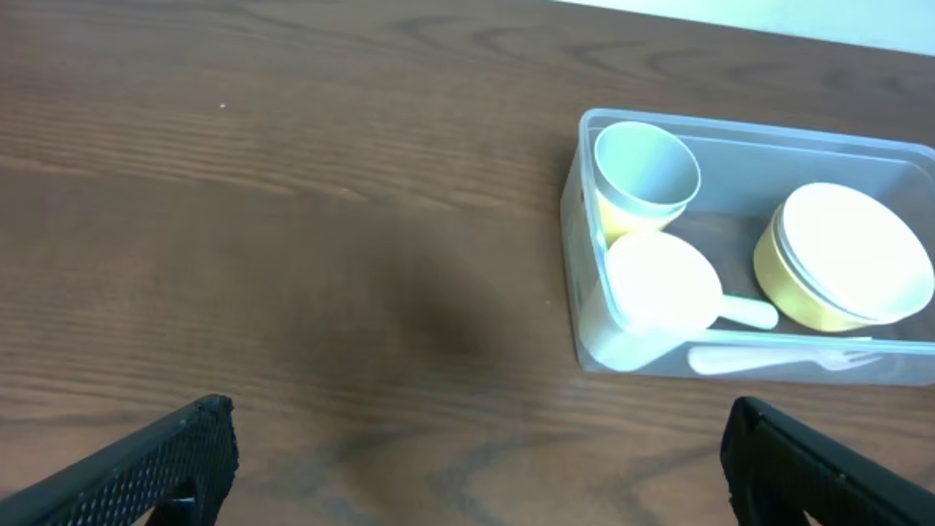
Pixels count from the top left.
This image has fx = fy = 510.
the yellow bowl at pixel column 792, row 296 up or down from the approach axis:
down
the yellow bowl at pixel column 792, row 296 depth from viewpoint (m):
0.390
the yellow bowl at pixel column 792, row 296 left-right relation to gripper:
right
